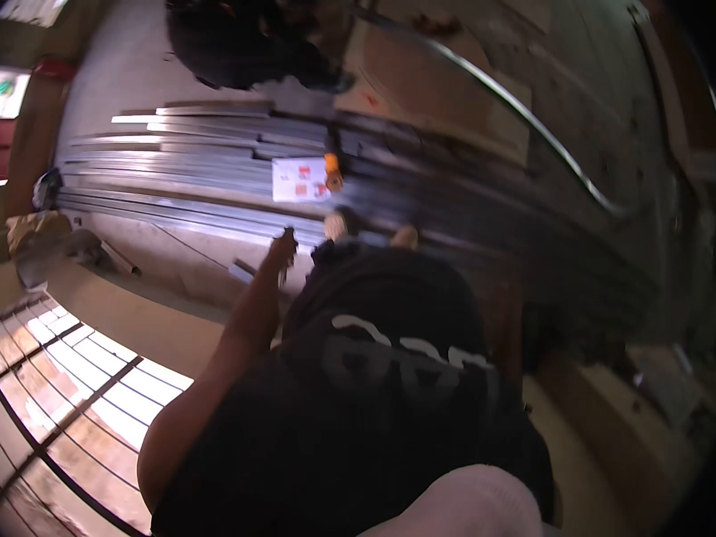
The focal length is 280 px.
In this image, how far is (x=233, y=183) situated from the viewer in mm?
1261

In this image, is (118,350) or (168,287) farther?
(168,287)

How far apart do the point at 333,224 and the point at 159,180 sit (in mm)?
1034

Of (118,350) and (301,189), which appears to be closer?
(118,350)

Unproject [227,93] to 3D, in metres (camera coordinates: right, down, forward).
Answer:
(-0.637, -0.886, 1.058)

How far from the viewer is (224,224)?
4.298ft

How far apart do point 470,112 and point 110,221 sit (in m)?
2.159

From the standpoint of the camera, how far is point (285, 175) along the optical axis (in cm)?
124.8

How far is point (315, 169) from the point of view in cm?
123.1

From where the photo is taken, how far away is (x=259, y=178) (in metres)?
1.255

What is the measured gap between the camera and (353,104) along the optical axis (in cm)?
119.9

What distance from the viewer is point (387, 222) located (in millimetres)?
1314

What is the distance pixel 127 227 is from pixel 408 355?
1.808 metres

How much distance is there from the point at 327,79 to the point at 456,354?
1.375m

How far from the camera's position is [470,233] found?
4.274ft

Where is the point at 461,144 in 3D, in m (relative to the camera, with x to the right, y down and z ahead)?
(0.538, -0.624, 1.224)

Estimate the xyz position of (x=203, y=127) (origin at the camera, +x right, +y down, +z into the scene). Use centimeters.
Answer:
(-80.6, -75.7, 115.1)

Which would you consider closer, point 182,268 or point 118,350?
point 118,350

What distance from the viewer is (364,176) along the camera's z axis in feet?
4.202

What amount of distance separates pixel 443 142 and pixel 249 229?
1090 mm

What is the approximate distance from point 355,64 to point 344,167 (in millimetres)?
565
